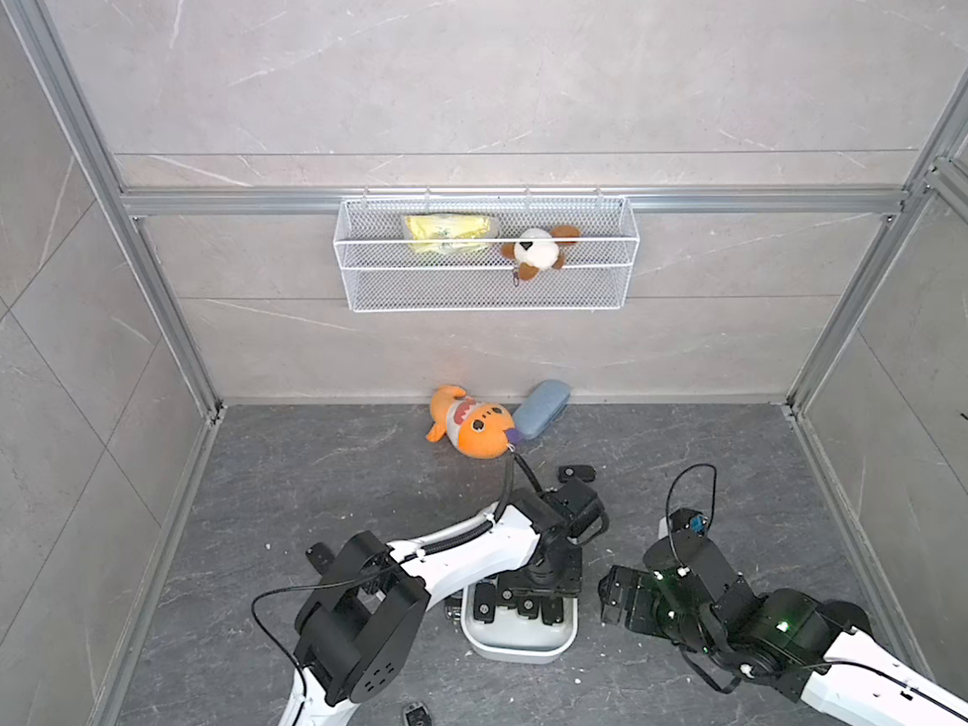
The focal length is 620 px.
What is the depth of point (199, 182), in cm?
93.4
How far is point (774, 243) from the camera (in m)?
1.014
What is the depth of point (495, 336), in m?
1.154
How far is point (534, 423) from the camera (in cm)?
115.9
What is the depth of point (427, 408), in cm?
119.9
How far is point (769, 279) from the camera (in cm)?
105.9
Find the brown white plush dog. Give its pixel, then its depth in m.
(536, 249), 0.872 m
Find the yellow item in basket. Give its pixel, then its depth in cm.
(426, 233), 85.5 cm
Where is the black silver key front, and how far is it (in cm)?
(418, 720), 83.4 cm
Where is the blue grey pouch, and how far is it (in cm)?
(544, 400), 120.1 cm
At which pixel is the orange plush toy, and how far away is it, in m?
(482, 430), 1.072 m
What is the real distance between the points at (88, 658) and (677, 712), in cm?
84.7
